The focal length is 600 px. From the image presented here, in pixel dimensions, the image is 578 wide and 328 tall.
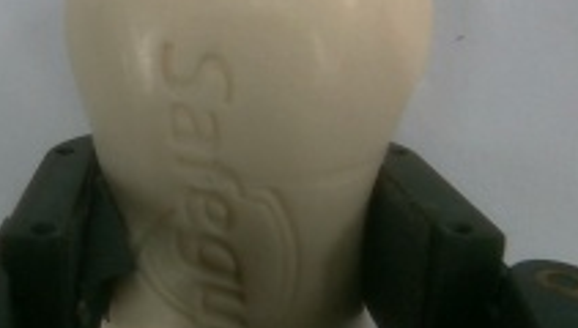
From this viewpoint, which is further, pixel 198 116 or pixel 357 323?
pixel 357 323

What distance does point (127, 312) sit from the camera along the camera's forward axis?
0.261ft

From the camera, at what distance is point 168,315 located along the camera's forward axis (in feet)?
0.252

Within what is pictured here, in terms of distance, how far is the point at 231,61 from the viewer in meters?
0.065

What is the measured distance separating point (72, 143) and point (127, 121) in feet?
0.112

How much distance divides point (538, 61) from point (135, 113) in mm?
66

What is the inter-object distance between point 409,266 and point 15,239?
0.046 metres

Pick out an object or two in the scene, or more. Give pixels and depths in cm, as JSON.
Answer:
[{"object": "cream soap bar", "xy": [250, 86], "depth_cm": 6.6}]

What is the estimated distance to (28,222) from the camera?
0.064m

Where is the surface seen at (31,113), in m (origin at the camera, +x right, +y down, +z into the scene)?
(-0.045, -0.009, 0.099)

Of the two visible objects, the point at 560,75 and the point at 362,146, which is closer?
the point at 362,146

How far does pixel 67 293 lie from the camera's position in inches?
2.49

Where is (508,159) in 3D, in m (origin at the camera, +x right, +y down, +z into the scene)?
(0.035, -0.001, 0.106)

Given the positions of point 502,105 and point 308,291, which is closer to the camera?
point 308,291

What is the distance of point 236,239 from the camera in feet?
0.237

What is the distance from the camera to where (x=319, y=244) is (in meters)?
0.077

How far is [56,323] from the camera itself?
6.3 centimetres
